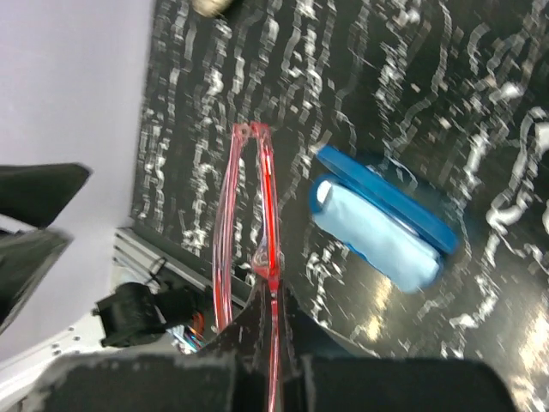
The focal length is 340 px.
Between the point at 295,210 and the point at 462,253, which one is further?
the point at 295,210

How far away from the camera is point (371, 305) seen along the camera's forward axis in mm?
382

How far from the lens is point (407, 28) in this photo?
0.33 metres

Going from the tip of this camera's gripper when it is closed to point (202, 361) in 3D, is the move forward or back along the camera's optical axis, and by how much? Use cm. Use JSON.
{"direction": "back", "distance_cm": 10.6}

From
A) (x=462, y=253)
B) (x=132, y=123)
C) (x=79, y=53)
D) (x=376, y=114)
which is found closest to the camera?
(x=462, y=253)

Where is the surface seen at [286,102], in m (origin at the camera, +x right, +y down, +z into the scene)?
(0.012, -0.138, 0.431)

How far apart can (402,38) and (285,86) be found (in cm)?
15.1

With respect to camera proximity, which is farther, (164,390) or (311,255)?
(311,255)

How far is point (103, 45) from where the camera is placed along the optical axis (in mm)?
542

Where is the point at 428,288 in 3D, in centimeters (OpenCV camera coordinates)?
(15.3, 8.0, 33.8)

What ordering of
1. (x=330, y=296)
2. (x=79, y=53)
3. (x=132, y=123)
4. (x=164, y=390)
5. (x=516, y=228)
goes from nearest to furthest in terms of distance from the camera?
(x=164, y=390) → (x=330, y=296) → (x=516, y=228) → (x=79, y=53) → (x=132, y=123)

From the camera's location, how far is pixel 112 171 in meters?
0.63

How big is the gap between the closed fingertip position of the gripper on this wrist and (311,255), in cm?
28.5

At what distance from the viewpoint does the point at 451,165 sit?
0.32 m

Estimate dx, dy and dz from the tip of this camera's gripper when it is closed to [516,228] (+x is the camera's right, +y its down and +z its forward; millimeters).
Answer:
(208, -3, 137)

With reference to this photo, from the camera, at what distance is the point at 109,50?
550 millimetres

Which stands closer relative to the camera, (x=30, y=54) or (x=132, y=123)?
(x=30, y=54)

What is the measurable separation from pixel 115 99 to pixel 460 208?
0.56 m

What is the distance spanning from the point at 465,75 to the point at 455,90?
0.01 metres

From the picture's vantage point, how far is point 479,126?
29.7 cm

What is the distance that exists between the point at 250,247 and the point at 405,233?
227mm

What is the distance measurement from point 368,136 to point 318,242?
141 millimetres

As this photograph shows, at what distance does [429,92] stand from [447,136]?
4.6cm

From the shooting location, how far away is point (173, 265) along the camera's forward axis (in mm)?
582

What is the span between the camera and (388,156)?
35.3 centimetres

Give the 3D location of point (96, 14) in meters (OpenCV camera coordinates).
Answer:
(-0.283, -0.305, 0.518)

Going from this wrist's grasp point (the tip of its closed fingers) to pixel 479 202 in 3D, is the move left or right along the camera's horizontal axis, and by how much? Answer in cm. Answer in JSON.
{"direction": "right", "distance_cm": 18.5}
